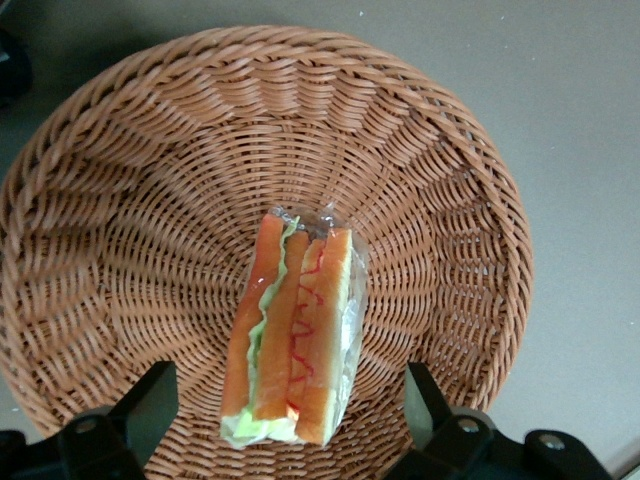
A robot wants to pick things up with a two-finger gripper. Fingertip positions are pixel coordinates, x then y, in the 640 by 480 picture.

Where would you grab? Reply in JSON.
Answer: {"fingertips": [[195, 405], [365, 350]]}

